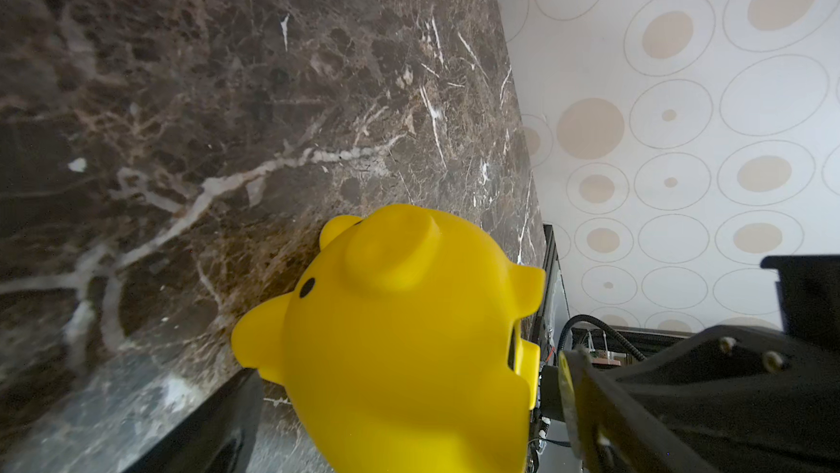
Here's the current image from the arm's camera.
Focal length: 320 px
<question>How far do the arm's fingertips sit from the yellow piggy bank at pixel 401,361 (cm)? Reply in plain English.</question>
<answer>I'd put it at 1.1 centimetres.</answer>
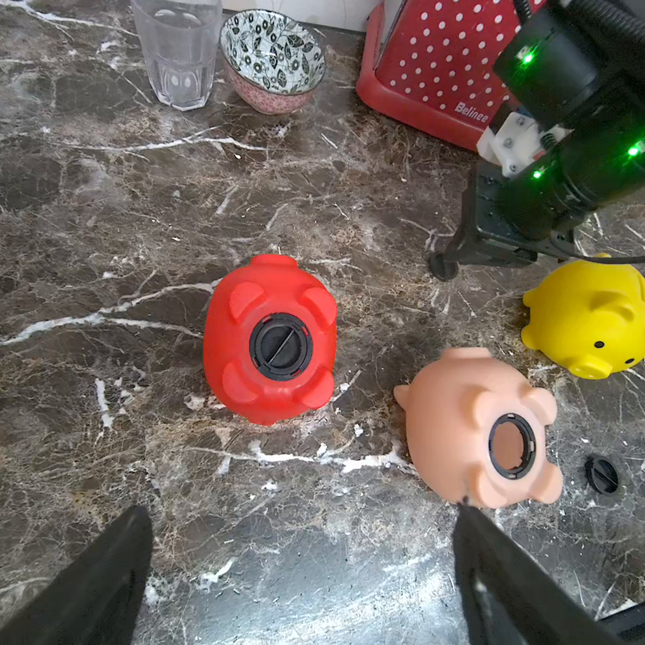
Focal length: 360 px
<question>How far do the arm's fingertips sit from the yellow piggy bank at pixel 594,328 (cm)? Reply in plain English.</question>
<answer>I'd put it at 37.3 centimetres.</answer>
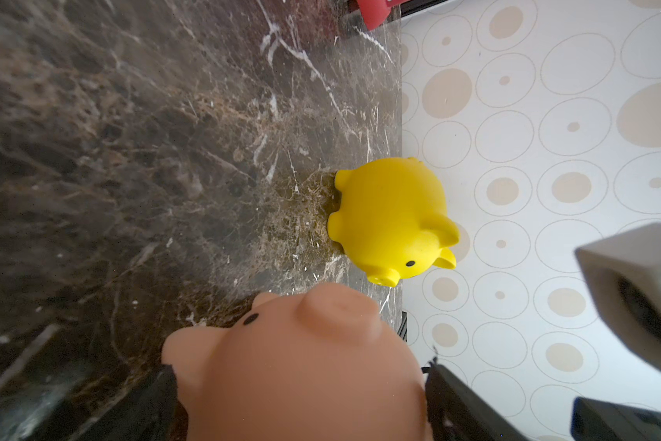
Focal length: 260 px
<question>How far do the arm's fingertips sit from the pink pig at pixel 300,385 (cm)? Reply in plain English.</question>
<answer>I'd put it at 1.8 centimetres.</answer>
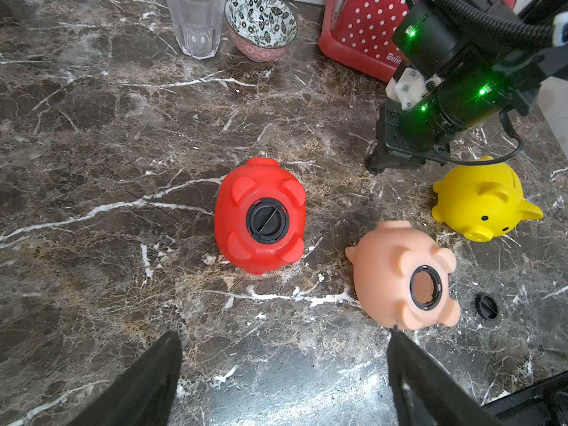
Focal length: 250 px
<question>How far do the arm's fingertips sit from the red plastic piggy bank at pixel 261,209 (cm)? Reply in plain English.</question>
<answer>I'd put it at 16.0 centimetres.</answer>
